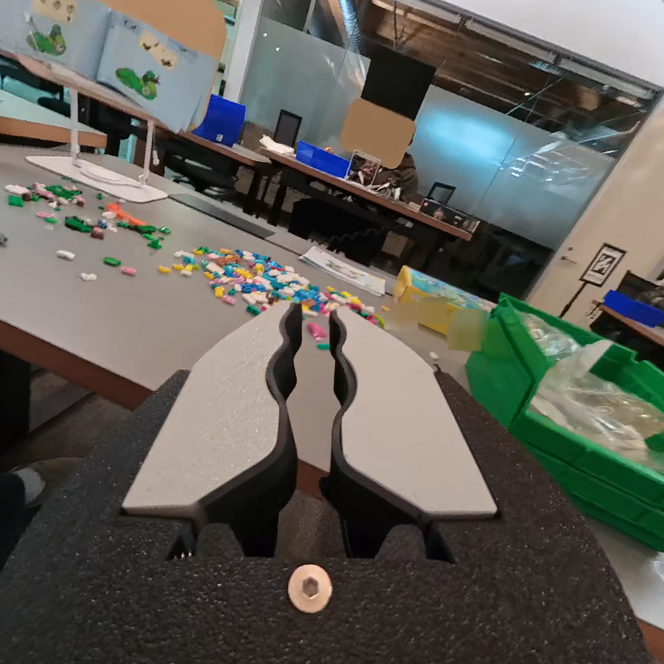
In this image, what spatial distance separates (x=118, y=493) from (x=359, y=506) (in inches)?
1.74

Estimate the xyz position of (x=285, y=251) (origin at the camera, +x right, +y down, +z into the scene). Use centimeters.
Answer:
(-10.6, -18.2, 81.6)

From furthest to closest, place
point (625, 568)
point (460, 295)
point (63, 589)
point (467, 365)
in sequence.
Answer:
point (460, 295), point (467, 365), point (625, 568), point (63, 589)

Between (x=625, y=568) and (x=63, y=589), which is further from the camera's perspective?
(x=625, y=568)

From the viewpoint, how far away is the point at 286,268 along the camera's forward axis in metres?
0.694

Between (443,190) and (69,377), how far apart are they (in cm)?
305.5

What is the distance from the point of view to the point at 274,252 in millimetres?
773

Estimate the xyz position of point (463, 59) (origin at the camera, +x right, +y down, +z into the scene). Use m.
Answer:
(1.246, -2.597, 3.577)

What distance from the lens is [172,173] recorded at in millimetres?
3316

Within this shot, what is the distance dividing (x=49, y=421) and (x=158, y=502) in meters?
1.241

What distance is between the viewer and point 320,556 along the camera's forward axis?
38.75 inches

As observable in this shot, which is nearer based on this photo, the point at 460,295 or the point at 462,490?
the point at 462,490

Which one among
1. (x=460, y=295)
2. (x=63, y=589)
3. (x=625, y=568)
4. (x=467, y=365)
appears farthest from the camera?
(x=460, y=295)

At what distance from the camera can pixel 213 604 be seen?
1.82 inches

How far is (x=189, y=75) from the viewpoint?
68.9 centimetres

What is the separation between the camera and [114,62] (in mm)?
643

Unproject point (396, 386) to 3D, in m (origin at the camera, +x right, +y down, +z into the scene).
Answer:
(0.016, 0.013, 0.090)

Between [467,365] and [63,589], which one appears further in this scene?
[467,365]

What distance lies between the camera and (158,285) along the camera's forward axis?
451 millimetres

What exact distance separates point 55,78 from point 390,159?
153.7cm

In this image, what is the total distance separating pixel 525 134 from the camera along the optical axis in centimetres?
366.3

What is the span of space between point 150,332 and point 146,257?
0.201 meters

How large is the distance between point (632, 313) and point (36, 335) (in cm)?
285.4
